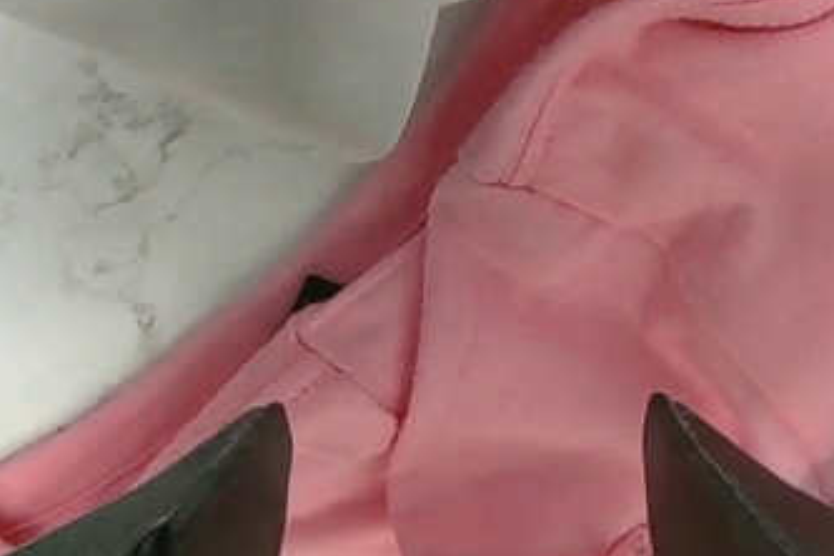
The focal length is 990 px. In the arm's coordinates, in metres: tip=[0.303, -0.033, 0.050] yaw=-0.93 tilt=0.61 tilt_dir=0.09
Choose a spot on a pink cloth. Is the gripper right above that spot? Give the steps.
Pink cloth: pixel (672, 184)
Spot straight below the gripper: (416, 370)
Error right in the picture ≈ 0.046 m
Error up in the picture ≈ 0.030 m
Picture right, in the arm's axes = (cos(yaw), sin(yaw)) = (cos(-0.93), sin(-0.93)) = (0.598, -0.802)
Picture up, in the arm's axes = (-sin(yaw), cos(yaw)) = (0.802, 0.598)
Move = error right * picture right + error up * picture up = 0.046 * (0.598, -0.802) + 0.030 * (0.802, 0.598) = (0.052, -0.019) m
Target = tip + move = (0.303, -0.033) + (0.052, -0.019) = (0.355, -0.052) m
Distance to move = sqrt(0.052^2 + (-0.019)^2) = 0.055 m
Lined up (within 0.02 m)? 0.055 >= 0.02, so no
